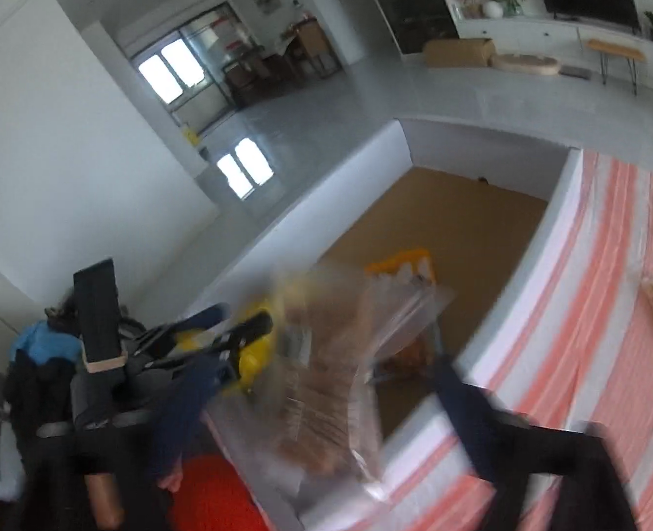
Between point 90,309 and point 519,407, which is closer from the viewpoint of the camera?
point 90,309

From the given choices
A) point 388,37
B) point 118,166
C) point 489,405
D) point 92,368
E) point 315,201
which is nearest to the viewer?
point 489,405

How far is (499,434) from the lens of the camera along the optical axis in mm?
66

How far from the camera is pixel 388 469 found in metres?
0.15

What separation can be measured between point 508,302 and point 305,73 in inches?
167.16

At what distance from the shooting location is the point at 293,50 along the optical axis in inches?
128.09

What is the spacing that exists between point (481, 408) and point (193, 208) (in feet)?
7.30

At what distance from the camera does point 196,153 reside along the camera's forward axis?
293.1 cm

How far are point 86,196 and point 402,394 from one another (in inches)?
82.56

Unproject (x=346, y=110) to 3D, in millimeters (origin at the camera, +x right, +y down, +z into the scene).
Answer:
(175, -1306, 2333)

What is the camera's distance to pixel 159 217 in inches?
73.39

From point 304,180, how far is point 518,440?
6.149 ft

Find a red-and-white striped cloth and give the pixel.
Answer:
(619,391)

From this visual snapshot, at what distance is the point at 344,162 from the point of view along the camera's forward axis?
0.45 metres

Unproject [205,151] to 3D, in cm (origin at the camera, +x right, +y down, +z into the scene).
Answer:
(-154.9, -149.0, 352.6)

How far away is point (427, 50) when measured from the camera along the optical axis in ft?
6.96

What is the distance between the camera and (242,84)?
3.90m
